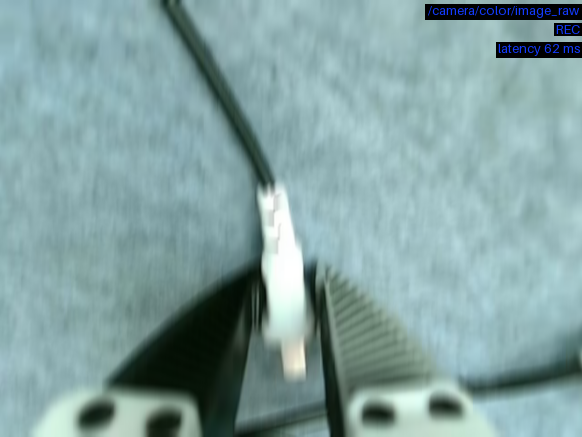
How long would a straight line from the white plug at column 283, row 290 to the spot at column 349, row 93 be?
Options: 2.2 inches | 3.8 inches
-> 2.2 inches
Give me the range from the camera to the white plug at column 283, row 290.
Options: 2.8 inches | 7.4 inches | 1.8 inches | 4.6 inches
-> 4.6 inches
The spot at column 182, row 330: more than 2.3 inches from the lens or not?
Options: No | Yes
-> Yes
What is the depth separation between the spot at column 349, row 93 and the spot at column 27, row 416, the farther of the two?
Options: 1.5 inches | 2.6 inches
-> 2.6 inches
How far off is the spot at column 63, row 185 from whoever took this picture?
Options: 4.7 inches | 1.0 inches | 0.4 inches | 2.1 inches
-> 4.7 inches
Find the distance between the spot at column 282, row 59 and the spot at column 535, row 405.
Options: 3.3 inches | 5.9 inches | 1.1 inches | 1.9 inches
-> 5.9 inches
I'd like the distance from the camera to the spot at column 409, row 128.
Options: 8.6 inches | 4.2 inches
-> 4.2 inches
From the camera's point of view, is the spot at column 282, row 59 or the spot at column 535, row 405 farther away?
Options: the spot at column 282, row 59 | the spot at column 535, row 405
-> the spot at column 535, row 405
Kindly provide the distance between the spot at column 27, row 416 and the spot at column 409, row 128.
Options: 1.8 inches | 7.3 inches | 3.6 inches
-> 7.3 inches
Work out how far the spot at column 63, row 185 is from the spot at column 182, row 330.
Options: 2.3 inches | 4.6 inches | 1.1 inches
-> 2.3 inches
